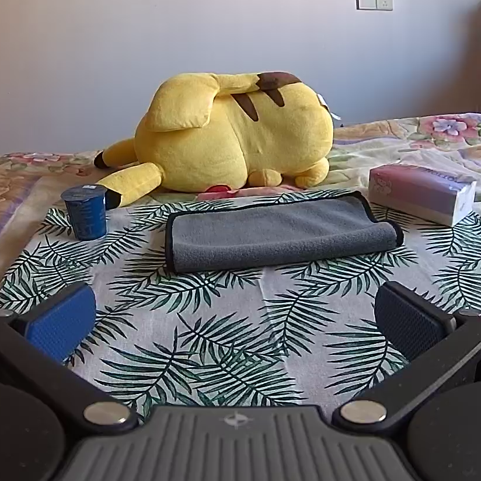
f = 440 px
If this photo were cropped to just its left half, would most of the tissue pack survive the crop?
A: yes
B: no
B
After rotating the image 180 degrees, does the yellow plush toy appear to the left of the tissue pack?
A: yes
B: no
B
